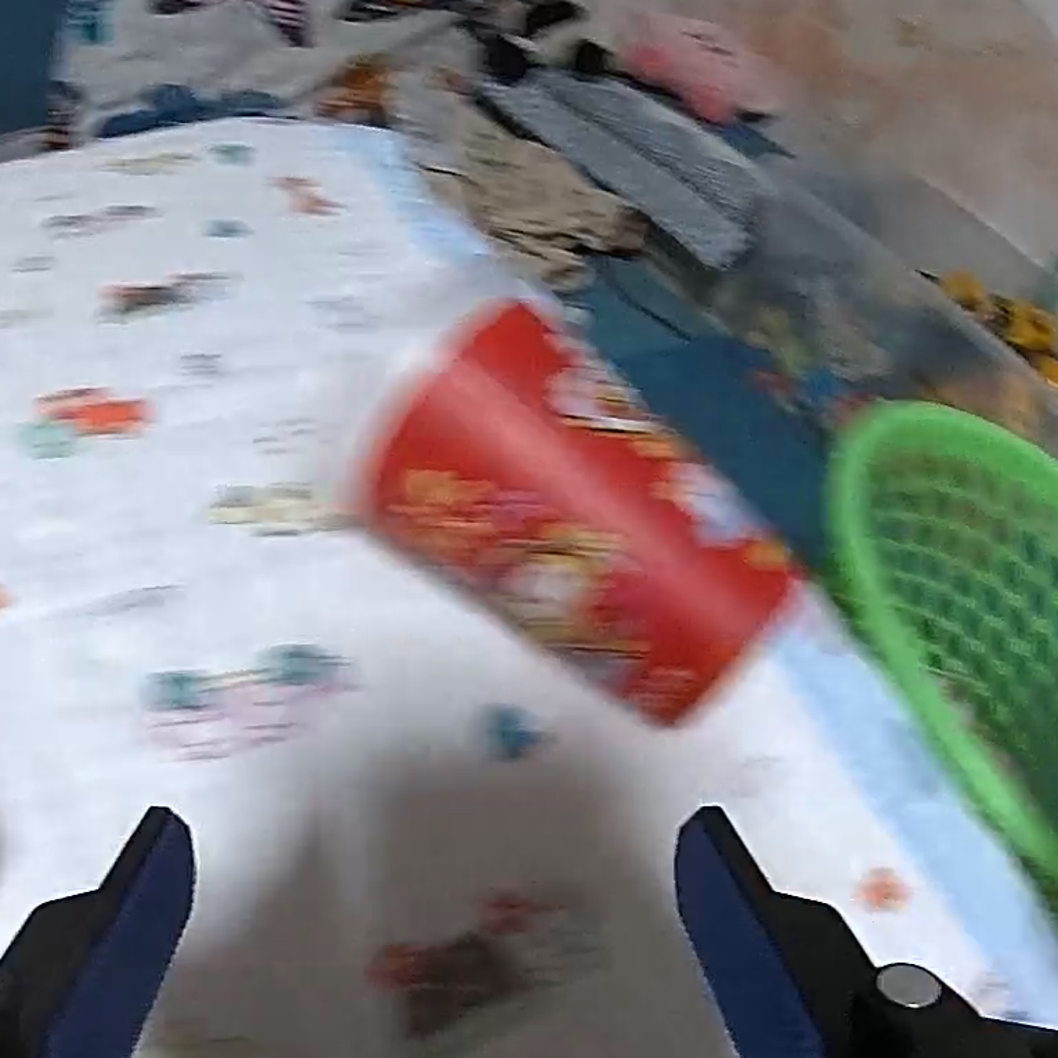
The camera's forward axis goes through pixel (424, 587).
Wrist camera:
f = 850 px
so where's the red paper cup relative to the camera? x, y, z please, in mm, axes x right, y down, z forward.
(21, -31, 197)
